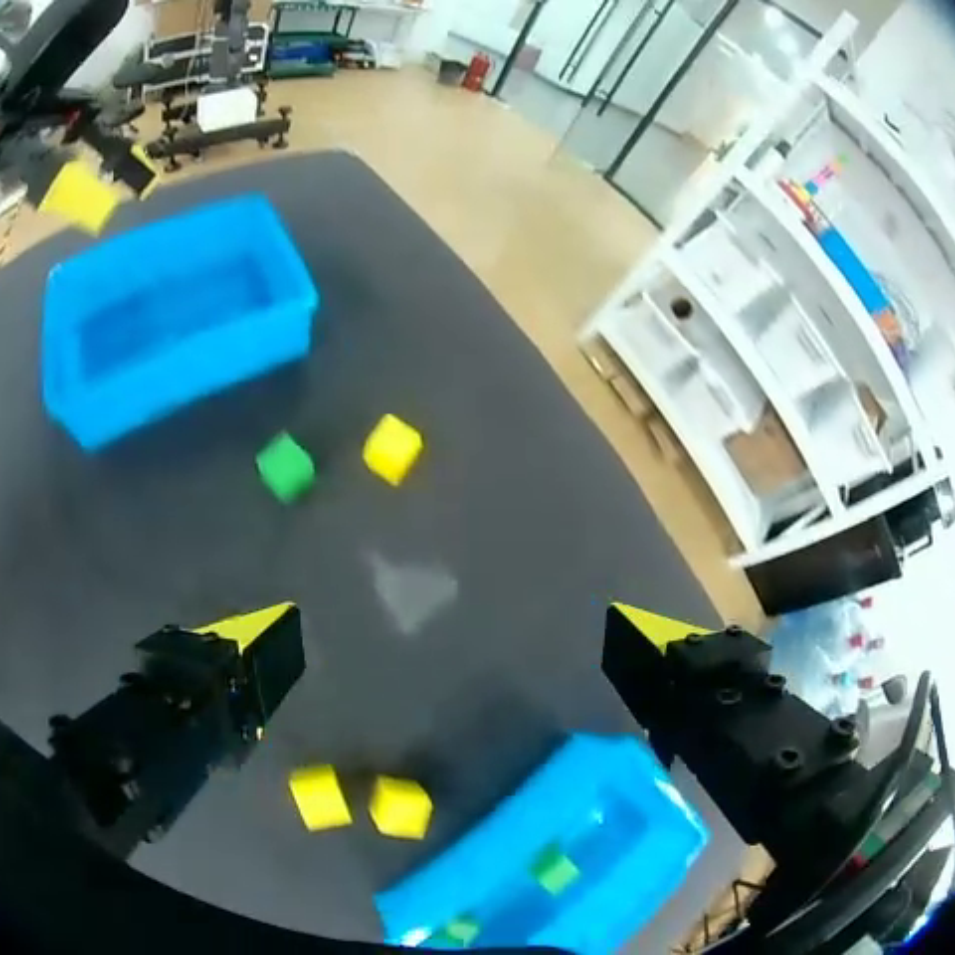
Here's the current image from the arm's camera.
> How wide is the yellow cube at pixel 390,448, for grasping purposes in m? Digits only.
0.039
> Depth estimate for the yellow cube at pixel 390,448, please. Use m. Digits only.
0.305
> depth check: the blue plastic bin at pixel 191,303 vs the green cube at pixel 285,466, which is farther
blue plastic bin
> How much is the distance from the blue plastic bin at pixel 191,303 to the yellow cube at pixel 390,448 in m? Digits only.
0.256
